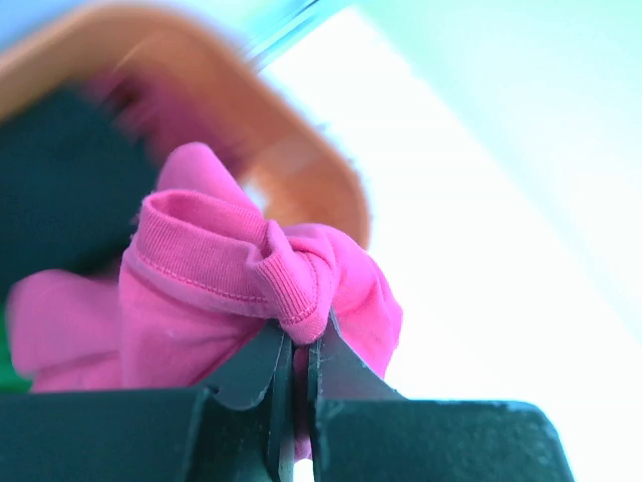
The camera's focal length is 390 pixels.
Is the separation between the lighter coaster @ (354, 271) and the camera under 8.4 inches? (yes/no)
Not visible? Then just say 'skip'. skip
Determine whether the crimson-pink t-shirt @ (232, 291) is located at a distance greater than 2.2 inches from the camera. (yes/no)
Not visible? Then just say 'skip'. Yes
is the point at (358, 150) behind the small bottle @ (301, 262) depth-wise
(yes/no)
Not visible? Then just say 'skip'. skip
